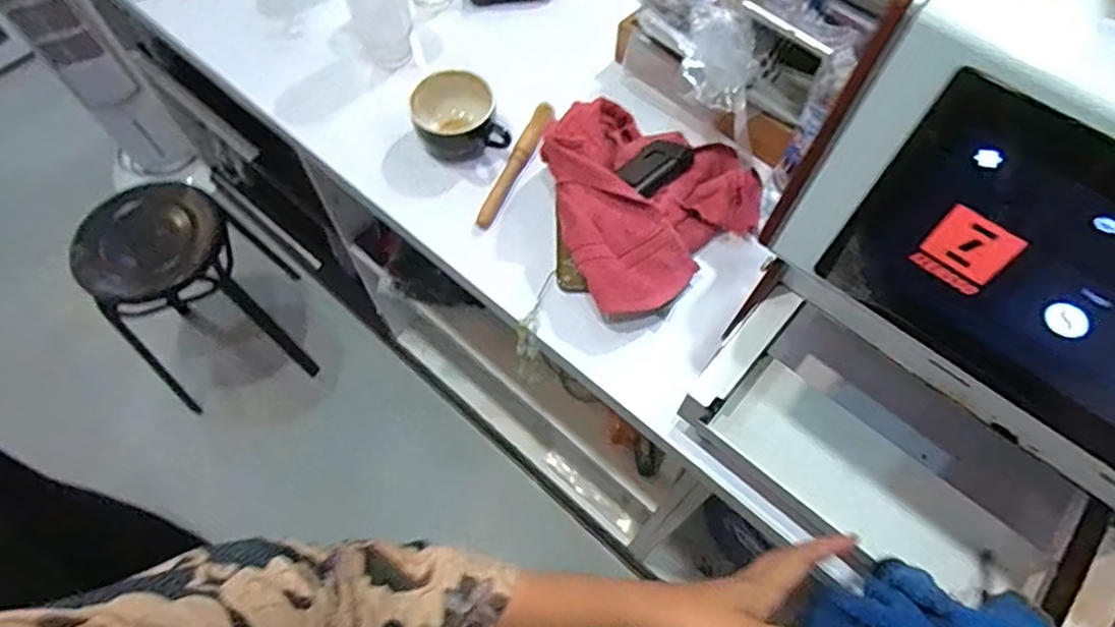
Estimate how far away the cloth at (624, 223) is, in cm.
67.0
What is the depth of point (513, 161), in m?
0.73
